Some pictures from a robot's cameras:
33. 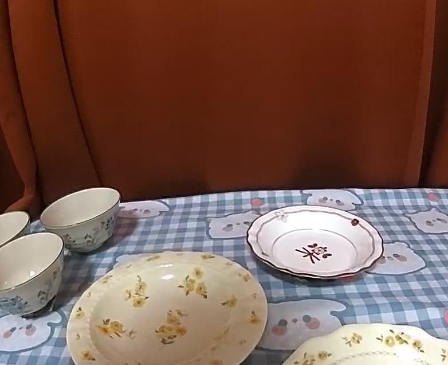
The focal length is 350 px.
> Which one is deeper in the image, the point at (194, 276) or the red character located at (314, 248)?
The red character located at (314, 248)
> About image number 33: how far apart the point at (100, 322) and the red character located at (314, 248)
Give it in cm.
29 cm
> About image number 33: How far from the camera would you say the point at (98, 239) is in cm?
48 cm
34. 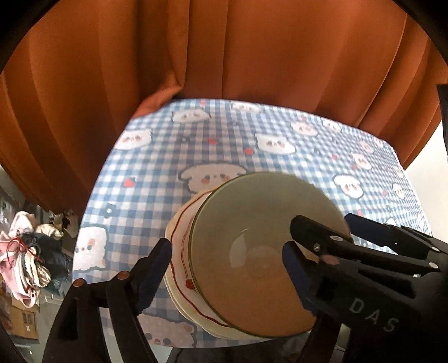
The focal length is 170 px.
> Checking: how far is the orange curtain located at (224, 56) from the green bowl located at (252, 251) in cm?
47 cm
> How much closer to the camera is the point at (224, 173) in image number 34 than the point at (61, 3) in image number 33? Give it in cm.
18 cm
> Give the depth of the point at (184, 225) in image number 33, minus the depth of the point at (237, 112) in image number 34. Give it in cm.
11 cm
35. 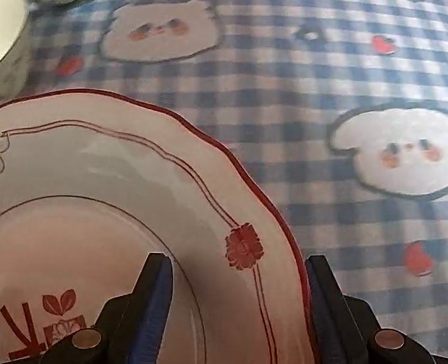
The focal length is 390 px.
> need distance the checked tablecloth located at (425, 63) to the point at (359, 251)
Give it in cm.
18 cm
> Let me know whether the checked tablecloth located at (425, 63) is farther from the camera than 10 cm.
Yes
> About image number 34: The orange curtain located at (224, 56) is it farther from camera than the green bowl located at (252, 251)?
Yes
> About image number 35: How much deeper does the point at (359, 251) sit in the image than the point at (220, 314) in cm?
11 cm
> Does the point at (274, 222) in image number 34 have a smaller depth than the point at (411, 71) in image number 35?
Yes
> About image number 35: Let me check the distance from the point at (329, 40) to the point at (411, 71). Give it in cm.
7 cm
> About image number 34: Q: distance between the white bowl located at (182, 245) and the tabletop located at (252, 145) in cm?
28 cm
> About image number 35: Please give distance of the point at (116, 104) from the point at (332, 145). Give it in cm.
17 cm
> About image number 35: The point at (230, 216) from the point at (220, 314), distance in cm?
3 cm
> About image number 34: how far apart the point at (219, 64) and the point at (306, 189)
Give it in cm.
43 cm
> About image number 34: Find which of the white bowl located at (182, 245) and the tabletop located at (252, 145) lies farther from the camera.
The tabletop
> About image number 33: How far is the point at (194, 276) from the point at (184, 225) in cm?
17 cm
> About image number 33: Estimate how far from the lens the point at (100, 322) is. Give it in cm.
33 cm
